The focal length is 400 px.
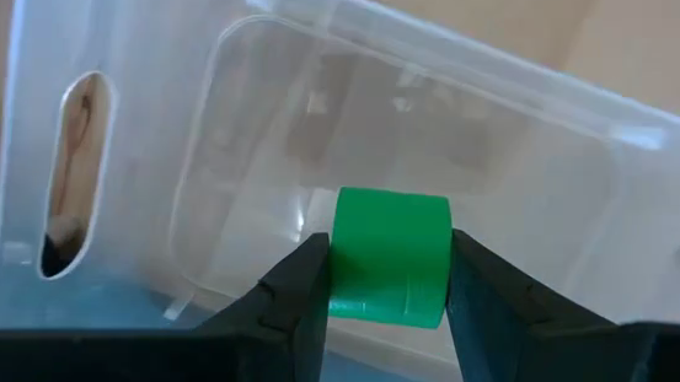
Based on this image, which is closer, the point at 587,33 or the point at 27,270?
the point at 587,33

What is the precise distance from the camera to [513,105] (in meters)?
0.154

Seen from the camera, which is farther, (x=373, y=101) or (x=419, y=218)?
(x=373, y=101)

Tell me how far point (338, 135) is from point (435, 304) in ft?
0.275

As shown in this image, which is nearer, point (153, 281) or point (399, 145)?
point (399, 145)

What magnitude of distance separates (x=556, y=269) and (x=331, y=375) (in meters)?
0.112

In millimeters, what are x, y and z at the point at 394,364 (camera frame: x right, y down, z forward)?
(25, 81, 187)

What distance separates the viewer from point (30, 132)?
0.534 ft

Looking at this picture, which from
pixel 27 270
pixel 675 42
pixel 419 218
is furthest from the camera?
pixel 27 270

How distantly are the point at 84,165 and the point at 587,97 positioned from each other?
0.205 m

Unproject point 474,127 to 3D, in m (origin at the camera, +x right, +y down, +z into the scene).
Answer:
(0.054, -0.026, 0.157)

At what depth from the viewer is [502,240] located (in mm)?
171

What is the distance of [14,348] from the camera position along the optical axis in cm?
3.5

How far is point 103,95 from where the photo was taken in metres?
0.158

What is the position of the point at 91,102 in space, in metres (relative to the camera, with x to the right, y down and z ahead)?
(-0.099, -0.035, 0.159)

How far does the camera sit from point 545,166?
0.528 ft

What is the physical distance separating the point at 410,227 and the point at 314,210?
75mm

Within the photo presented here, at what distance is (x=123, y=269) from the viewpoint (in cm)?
18.0

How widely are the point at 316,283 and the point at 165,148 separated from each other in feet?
0.373

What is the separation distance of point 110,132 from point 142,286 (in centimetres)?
7.0

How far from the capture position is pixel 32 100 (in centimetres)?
15.9

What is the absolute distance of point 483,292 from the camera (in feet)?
0.246

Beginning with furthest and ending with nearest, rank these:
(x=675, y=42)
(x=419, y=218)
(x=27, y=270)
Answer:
(x=27, y=270), (x=675, y=42), (x=419, y=218)
